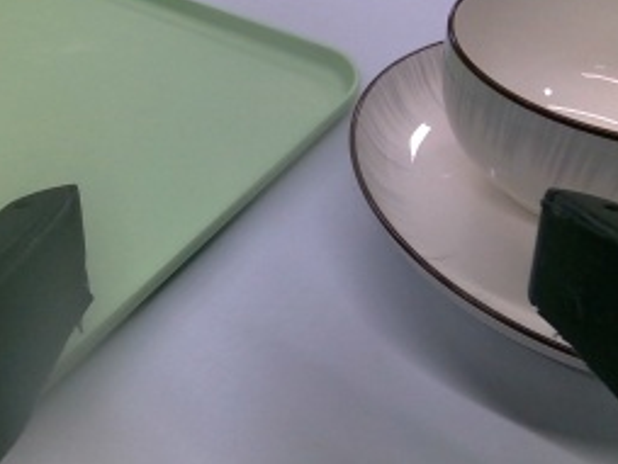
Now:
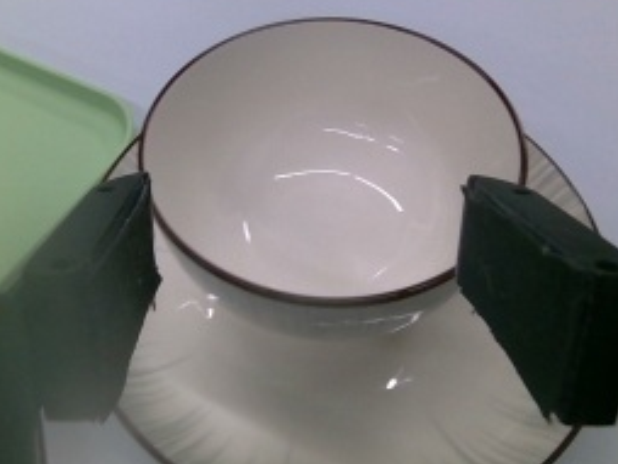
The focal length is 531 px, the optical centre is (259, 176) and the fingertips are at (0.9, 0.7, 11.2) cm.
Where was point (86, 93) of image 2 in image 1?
[301, 47]
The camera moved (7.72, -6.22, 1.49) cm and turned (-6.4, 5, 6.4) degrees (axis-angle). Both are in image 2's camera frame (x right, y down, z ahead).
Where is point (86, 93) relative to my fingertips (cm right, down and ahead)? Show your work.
In image 1: (301, 47)
Lens distortion: small
With the camera's turn undone = (301, 47) rotated by (6.4, -5, -6.4) degrees = (237, -19)
Parallax in x = 237 - 86 = 151 px
Pixels from centre = 237 - 259 = -22 px
Depth = (focal length · move right - pixels from centre · move ahead) / parallax = (531 · 7.72 - (-22) · 1.49) / 151 = (4099.32 - (-32.78)) / 151 = 4132.1 / 151 = 27.4 cm
Right of the camera = (x - centre x) · depth / focal length = (86 - 259) · 27.4 / 531 = -8.9 cm
Down from the camera = (y - centre y) · depth / focal length = (93 - 176) · 27.4 / 531 = -4.3 cm
From the fingertips = (right, down, depth) - fingertips = (-8.9, -4.3, 27.4) - (0.9, 0.7, 11.2) = (-9.8, -5.0, 16.2) cm
Would closing now pinch that exact spot? no
